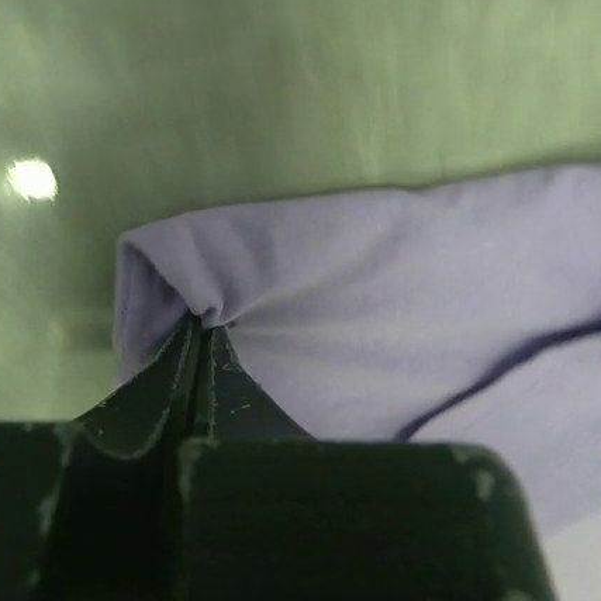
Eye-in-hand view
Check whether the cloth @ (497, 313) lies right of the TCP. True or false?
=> True.
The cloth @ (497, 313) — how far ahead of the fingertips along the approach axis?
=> Approximately 2 cm.
